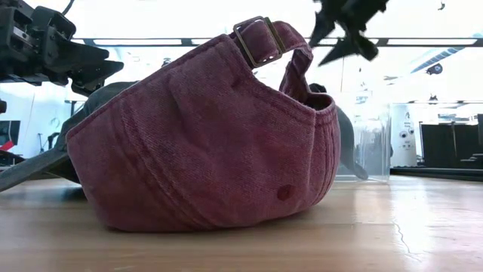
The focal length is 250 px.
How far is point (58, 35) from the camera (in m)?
0.345
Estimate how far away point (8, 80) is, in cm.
38.6
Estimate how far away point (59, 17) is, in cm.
38.4
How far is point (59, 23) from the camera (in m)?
0.388
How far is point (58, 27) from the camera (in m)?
0.389
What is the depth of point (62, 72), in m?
0.386
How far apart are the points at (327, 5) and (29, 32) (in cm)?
45.9
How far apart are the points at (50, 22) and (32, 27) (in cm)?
2.6
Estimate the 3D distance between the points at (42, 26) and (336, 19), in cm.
46.5
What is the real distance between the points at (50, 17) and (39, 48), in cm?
7.5
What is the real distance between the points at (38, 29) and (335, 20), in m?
0.470
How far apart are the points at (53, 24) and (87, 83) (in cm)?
9.7
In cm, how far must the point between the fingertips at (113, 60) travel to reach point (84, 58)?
4.0
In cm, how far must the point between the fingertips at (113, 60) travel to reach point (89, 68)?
6.0
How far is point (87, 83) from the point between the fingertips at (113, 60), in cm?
6.6
